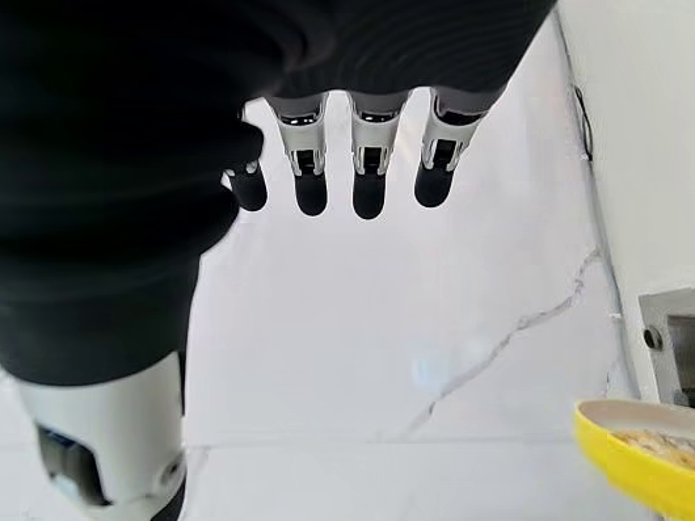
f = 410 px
Operator: Depth reading at the spot at pixel (234, 379)? Use a full sentence.
Robot: The depth at the spot at pixel (234, 379) is 727 mm.
Operator: How far does the camera sit from the spot at pixel (354, 72)? Use a full sentence.
Robot: The spot at pixel (354, 72) is at a depth of 89 mm.
Operator: Need to know if the spot at pixel (581, 101) is further from the camera than the spot at pixel (241, 383). Reply YES or NO.
Robot: NO
Operator: Depth reading at the spot at pixel (582, 486)? Use a full sentence.
Robot: Seen from the camera, the spot at pixel (582, 486) lies at a depth of 551 mm.
Operator: what depth is the spot at pixel (362, 406) at
Use a full sentence.
Robot: The z-distance from the camera to the spot at pixel (362, 406) is 652 mm.
Operator: Distance of the spot at pixel (241, 383) relative to the spot at pixel (362, 406)? Use a full sentence.
Robot: As the crow flies, the spot at pixel (362, 406) to the spot at pixel (241, 383) is 220 mm.
Operator: What's the distance from my viewpoint to the spot at pixel (373, 377)? Use a full sentence.
Robot: The z-distance from the camera to the spot at pixel (373, 377) is 651 mm.
